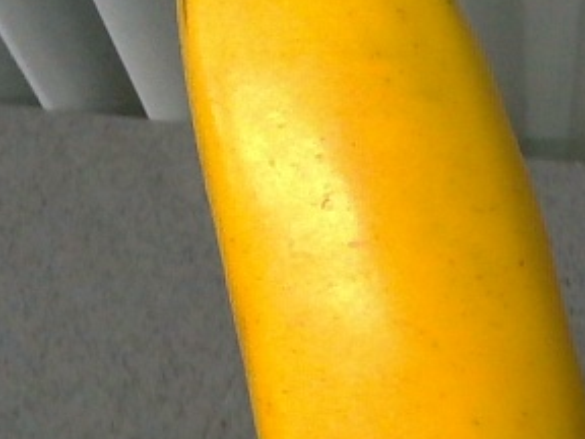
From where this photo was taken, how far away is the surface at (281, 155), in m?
approximately 0.078 meters
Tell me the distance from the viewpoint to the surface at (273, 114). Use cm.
approximately 7.9 centimeters
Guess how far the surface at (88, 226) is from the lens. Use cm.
approximately 46.8 centimeters
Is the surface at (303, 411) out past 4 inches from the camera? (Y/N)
N
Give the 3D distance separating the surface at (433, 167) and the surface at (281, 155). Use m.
approximately 0.014 meters
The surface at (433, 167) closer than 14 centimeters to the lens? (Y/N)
Y
